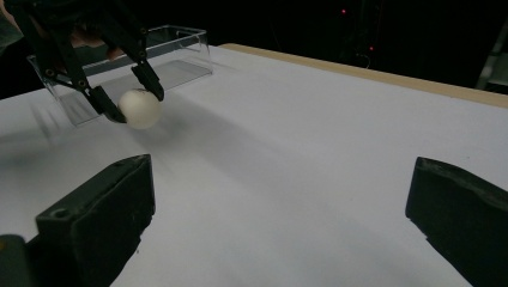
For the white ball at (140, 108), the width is 33 mm.
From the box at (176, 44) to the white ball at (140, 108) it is 227 mm.
